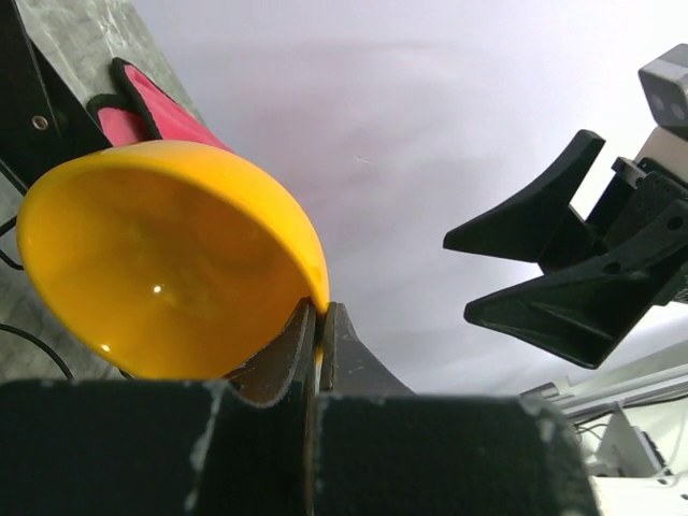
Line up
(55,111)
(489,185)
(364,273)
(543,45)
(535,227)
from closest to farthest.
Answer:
(55,111)
(535,227)
(543,45)
(489,185)
(364,273)

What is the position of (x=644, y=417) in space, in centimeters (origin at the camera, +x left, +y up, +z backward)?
(-47.0, -24.5, -64.8)

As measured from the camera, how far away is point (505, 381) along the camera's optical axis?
0.722 m

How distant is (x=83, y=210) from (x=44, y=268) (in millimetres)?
24

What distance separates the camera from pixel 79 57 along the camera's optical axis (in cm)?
29.2

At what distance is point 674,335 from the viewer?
0.701m

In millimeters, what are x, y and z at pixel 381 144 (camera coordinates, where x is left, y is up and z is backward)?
(-46, 140, -506)

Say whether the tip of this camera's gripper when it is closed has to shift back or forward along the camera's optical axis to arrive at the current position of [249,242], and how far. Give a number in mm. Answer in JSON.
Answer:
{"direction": "forward", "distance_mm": 29}

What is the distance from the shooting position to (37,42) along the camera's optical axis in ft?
0.848

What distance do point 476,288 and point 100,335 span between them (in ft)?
1.766

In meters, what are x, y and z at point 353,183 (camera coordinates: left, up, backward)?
(-0.013, 0.097, -0.530)

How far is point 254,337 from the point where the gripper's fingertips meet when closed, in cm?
5.0

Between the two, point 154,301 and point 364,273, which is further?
point 364,273

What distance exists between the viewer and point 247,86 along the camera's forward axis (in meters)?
0.470

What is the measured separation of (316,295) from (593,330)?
18.1 centimetres

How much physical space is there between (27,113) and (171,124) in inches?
6.95

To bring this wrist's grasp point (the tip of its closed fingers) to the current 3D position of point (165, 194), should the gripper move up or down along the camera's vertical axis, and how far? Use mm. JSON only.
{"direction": "up", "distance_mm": 43}

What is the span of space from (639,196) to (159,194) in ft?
0.823

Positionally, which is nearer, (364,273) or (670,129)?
(670,129)

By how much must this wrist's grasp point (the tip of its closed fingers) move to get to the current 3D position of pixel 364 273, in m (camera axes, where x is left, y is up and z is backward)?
(-0.038, -0.001, -0.449)

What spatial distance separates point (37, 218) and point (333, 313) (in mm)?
97

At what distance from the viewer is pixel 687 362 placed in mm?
685

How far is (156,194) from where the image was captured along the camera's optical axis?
6.26 inches

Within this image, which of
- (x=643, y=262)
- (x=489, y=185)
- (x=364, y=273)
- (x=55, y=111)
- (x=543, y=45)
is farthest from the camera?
(x=364, y=273)

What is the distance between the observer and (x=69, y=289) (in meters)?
0.154

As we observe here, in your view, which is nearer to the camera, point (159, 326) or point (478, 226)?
point (159, 326)

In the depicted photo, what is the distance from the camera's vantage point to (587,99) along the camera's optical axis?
483 millimetres
